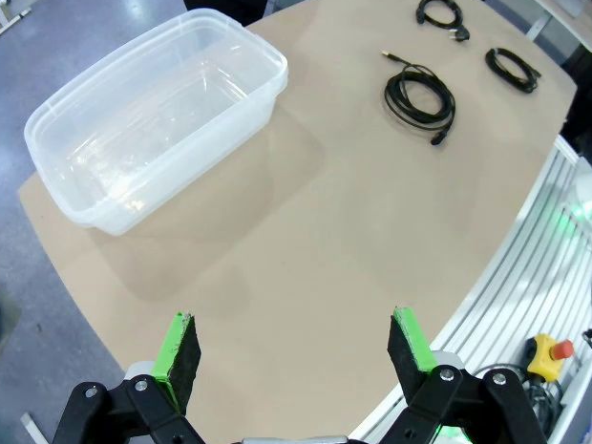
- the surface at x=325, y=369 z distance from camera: 39.6 centimetres
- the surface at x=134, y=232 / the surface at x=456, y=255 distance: 45.7 centimetres
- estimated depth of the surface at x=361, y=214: 47.4 centimetres
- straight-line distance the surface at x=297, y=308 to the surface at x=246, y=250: 9.8 centimetres
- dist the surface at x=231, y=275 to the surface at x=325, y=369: 16.5 centimetres
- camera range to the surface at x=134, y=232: 43.0 centimetres
